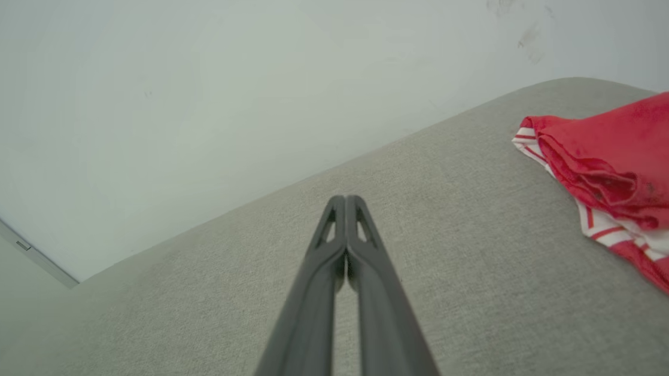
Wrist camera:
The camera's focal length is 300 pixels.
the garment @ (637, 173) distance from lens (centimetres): 17
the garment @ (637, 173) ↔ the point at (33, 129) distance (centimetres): 107
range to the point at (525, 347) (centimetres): 17
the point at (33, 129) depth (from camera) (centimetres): 69
